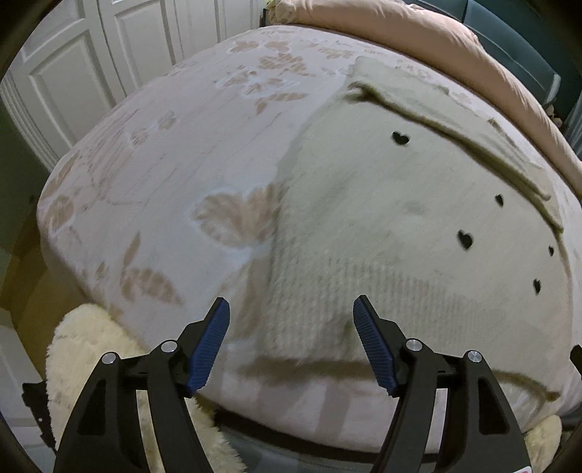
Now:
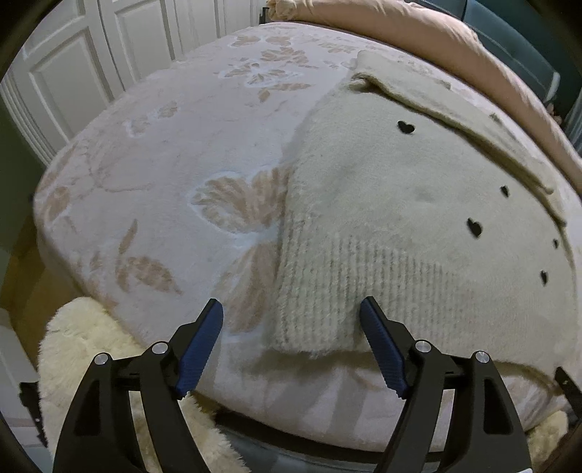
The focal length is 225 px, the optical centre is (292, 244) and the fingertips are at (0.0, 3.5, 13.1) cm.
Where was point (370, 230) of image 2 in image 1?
[359, 246]
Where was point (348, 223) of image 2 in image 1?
[337, 240]
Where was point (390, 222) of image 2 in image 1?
[379, 237]
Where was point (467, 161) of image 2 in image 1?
[461, 171]
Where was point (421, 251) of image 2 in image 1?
[408, 266]
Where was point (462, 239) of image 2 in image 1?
[450, 252]
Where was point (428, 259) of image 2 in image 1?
[415, 273]
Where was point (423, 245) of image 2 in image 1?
[411, 259]
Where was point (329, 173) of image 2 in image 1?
[320, 190]
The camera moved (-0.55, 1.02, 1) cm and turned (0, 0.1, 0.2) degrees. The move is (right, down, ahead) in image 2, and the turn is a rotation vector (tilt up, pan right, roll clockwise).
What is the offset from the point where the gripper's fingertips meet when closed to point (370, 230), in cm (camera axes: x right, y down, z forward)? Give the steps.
Match in image 1: (359, 246)
Lens distortion: small
Without the rotation = (359, 246) rotated by (0, -0.1, -0.2) degrees = (359, 246)
Disparity in y = 246 - 230 = 16 px
Pixels from centre = 246 - 244 = 2 px
Depth = (focal length * move down - pixels from centre * move ahead) / disparity = (225 * 1.02 - 2 * 1) / 16 = (229.5 - 2) / 16 = 227.5 / 16 = 14.2 cm
Right of the camera ~ 5.1 cm
Down from the camera ~ -0.9 cm
Offset = (right, down, depth) - fingertips = (5.1, -0.9, 14.2) - (0.0, 3.5, 13.1) = (5.1, -4.4, 1.1) cm
Between the fingers? no
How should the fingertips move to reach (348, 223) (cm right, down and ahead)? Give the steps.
Match in image 1: (337, 240)
Lens distortion: small
Without the rotation = (337, 240) rotated by (0, -0.1, -0.2) degrees = (337, 240)
Disparity in y = 240 - 223 = 17 px
Pixels from centre = 240 - 244 = -4 px
Depth = (focal length * move down - pixels from centre * move ahead) / disparity = (225 * 1.02 - (-4) * 1) / 17 = (229.5 - (-4)) / 17 = 233.5 / 17 = 13.7 cm
Right of the camera = (x - centre x) * depth / focal length = (348 - 292) * 13.7 / 225 = 3.4 cm
Down from the camera = (y - centre y) * depth / focal length = (223 - 244) * 13.7 / 225 = -1.3 cm
Offset = (right, down, depth) - fingertips = (3.4, -1.3, 13.7) - (0.0, 3.5, 13.1) = (3.4, -4.8, 0.6) cm
Between the fingers? no
